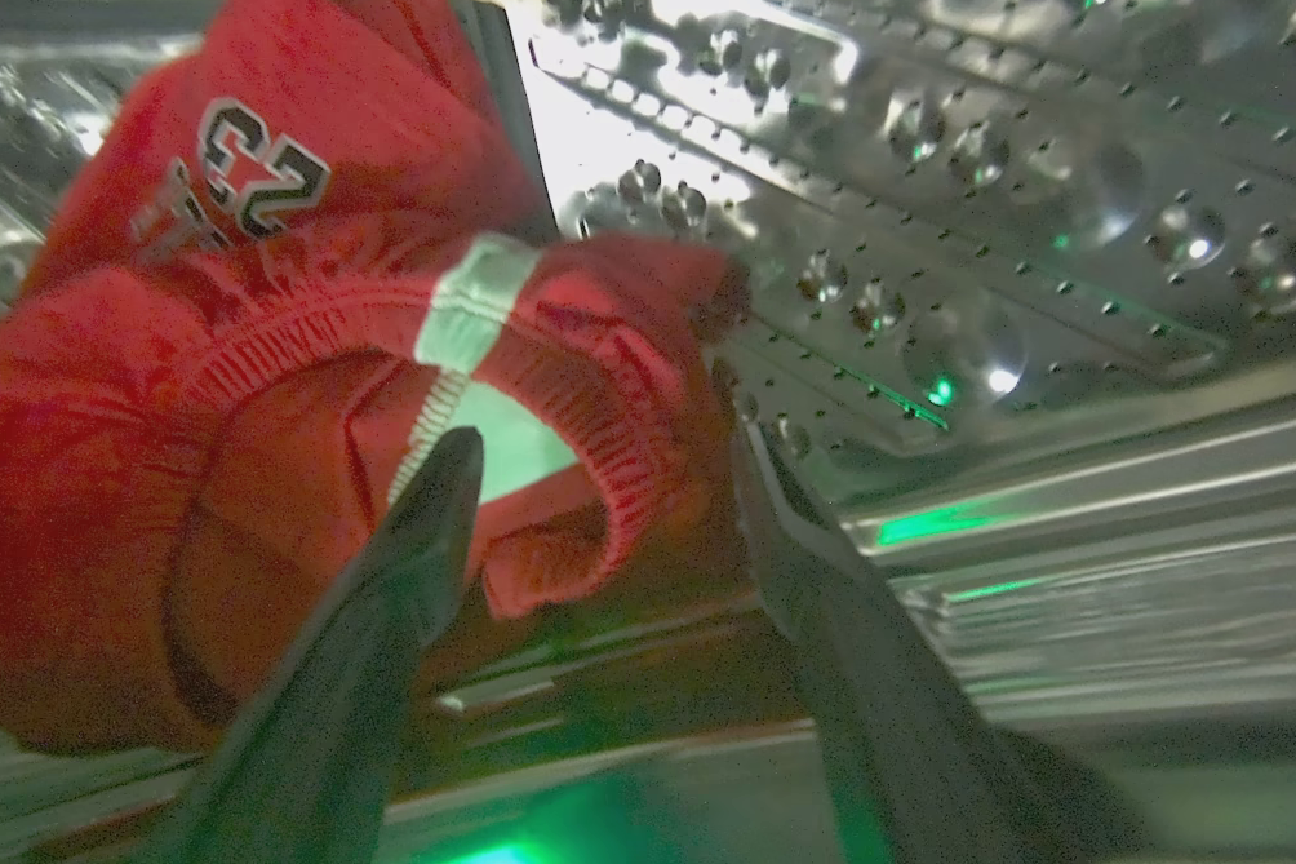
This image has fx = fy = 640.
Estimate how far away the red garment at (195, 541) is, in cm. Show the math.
Real size ≈ 20.9 cm
Endpoints: (16, 736), (527, 181)
Apparent size = √((527 − 16)² + (736 − 181)²) = 754 px
Distance from the camera = focal length × real size ÷ apparent size = 640 × 20.9 ÷ 754 = 17.7 cm
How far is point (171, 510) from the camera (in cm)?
17.5
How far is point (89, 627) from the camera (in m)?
0.16
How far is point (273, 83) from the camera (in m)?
0.20
